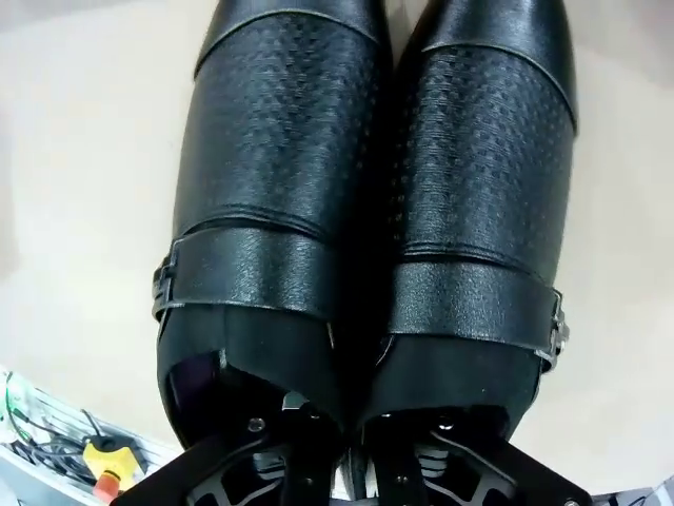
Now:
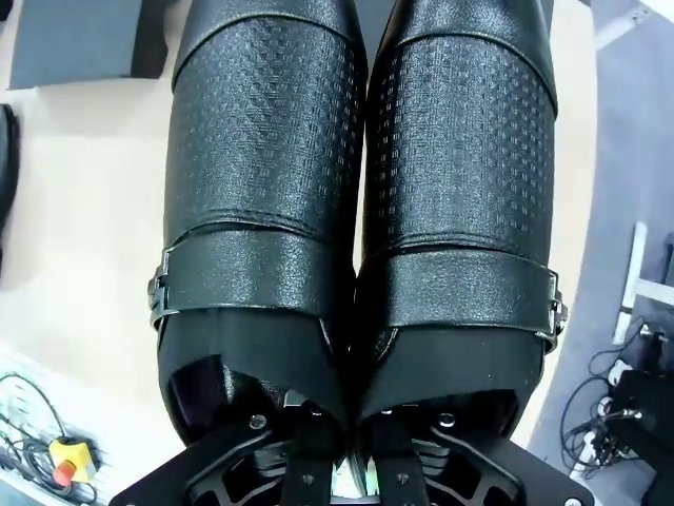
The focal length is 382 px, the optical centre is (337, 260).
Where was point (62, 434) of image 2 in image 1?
[97, 433]
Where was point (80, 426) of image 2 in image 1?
[118, 424]
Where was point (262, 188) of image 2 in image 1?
moved
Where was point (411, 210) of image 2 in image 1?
moved
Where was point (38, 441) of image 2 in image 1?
[68, 440]
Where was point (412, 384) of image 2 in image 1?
moved
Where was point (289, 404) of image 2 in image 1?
moved
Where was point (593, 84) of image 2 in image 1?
out of view
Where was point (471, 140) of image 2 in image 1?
moved
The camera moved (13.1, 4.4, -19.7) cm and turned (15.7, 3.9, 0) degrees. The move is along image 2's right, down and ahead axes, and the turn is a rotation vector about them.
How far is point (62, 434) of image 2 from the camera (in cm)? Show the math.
Same point in image 1: (97, 433)
Lens distortion: too large to triangulate
Depth by eye ≈ 56.2 cm
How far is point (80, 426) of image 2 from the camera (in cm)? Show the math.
Same point in image 1: (118, 424)
Lens distortion: too large to triangulate
Depth by eye ≈ 55.9 cm
